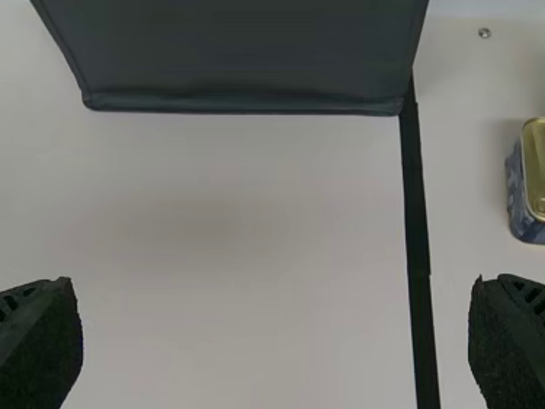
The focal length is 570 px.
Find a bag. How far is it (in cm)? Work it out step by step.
Location: (204, 9)
Opposite edges: (37, 10), (425, 10)
Apparent size = 425 - 37 = 388 px
Real size ≈ 29.0 cm
Depth = focal length × real size / apparent size = 570 × 29.0 / 388 = 42.6 cm
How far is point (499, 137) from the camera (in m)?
0.533
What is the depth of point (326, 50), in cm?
46.1
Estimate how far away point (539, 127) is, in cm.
48.0
